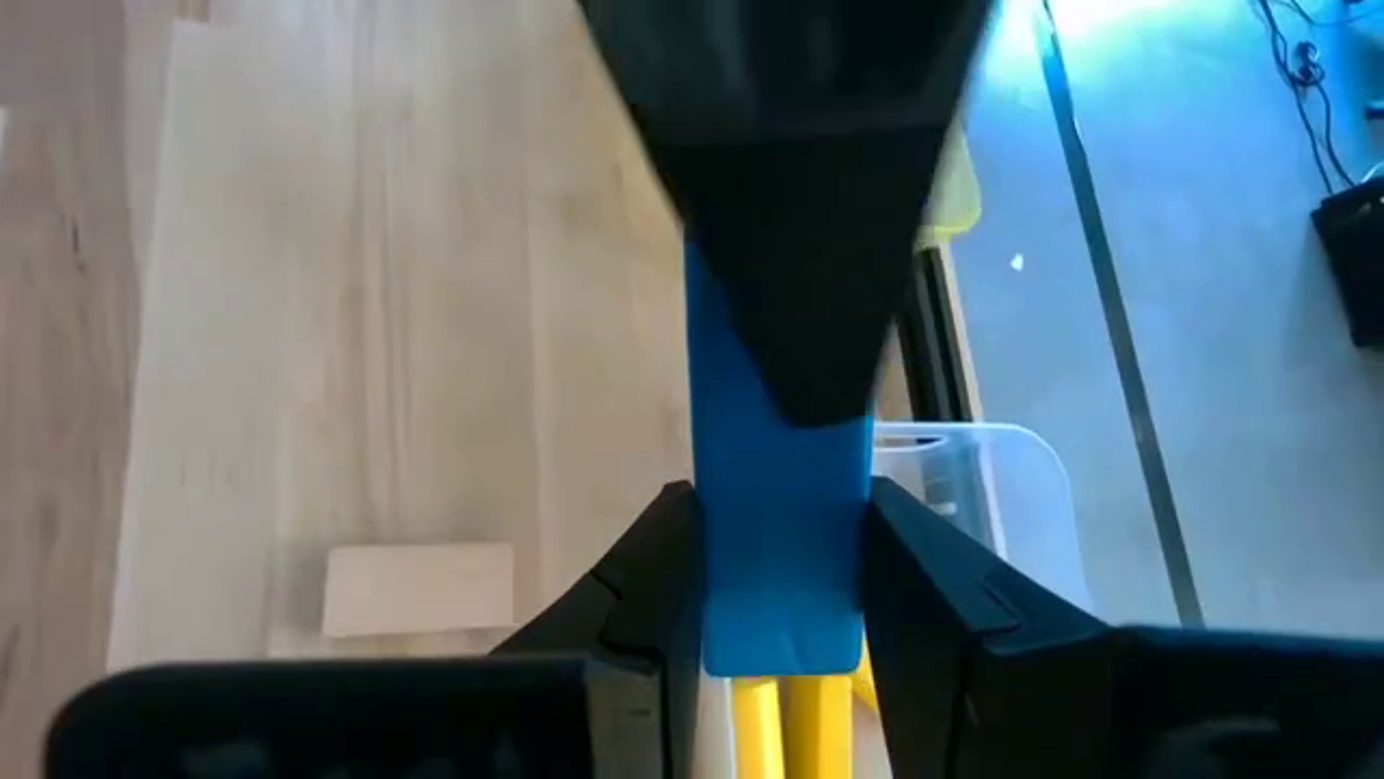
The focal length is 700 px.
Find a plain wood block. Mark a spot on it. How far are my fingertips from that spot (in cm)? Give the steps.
Where the fingertips would meet: at (771, 511), depth ≈ 10.9 cm
Plain wood block: at (429, 587), depth ≈ 24.3 cm
Ahead = object depth - fingertip depth = 24.3 - 10.9 = 13.4 cm
Right of the fingertips ≈ -10.6 cm
Down from the fingertips ≈ 4.9 cm
Distance = √(ahead² + right² + down²) = √(13.4² + (-10.6)² + 4.9²) = 17.8 cm
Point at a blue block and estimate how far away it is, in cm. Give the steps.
Location: (781, 474)
Opposite edges: (696, 462), (871, 454)
Size in the image = √((871 - 696)² + (462 - 454)²) = 175 px
True size ≈ 2.3 cm
Depth = focal length · true size / size in the image = 700 · 2.3 / 175 = 9.2 cm
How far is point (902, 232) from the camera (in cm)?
7.3
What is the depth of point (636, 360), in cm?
31.1
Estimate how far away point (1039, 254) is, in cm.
166.9
